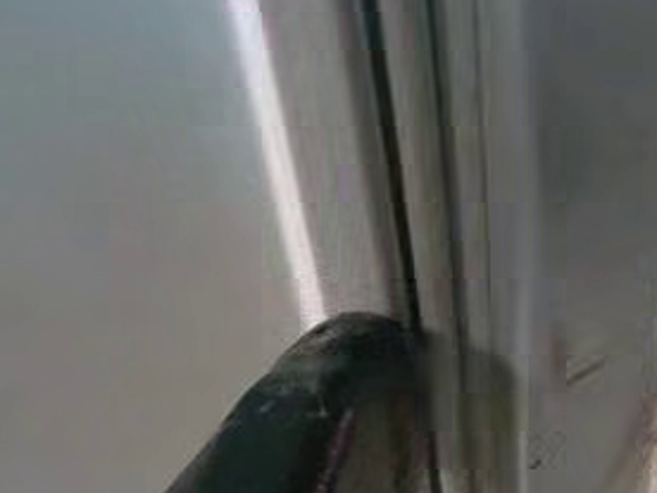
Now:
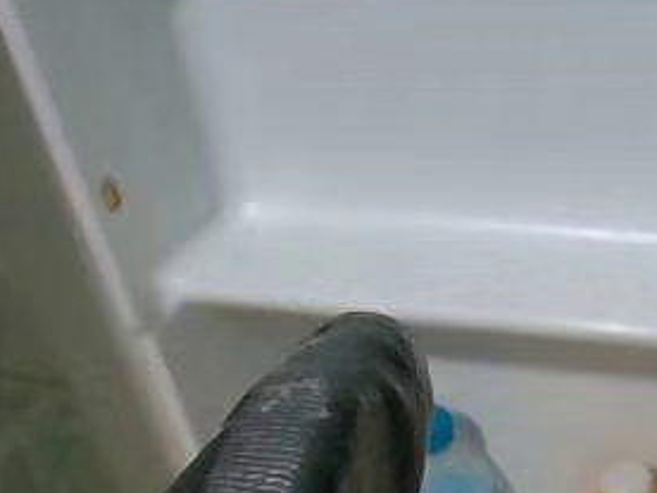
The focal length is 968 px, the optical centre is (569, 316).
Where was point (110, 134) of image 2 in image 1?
out of view
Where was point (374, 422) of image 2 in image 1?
on the gripper
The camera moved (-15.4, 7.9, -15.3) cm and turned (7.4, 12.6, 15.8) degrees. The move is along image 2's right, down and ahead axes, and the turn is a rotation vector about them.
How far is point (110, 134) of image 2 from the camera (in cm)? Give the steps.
In image 1: out of view, so can't triangulate
Depth: about 42.4 cm
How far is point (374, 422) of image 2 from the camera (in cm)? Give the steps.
In image 1: it moves with the camera, so can't triangulate
Depth: about 8.1 cm
